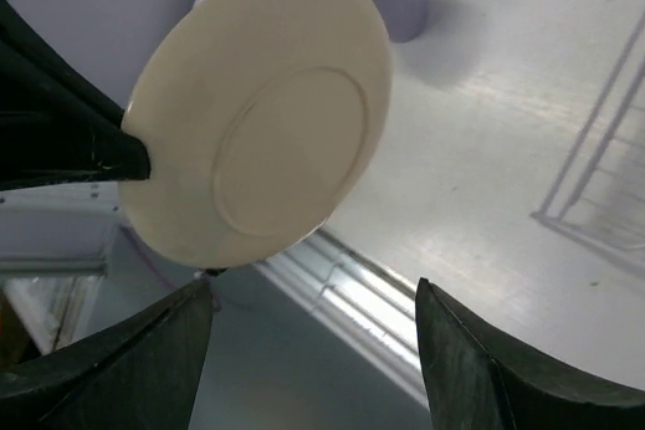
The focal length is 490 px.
Compared with the dish rack seen at (633, 194), is the plate seen at (257, 111) farther from the camera or closer to it? Format: JSON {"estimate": "closer"}
Up or down: where is the dish rack seen at (633, 194) in the image relative to the plate seen at (257, 111)? Format: JSON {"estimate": "down"}
Does the dish rack seen at (633, 194) have to shift right or left so it's in the horizontal middle of the photo? Format: JSON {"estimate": "left"}
Imagine someone sliding the dish rack seen at (633, 194) over to the plate seen at (257, 111). Right or left, in the image? Format: JSON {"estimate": "left"}
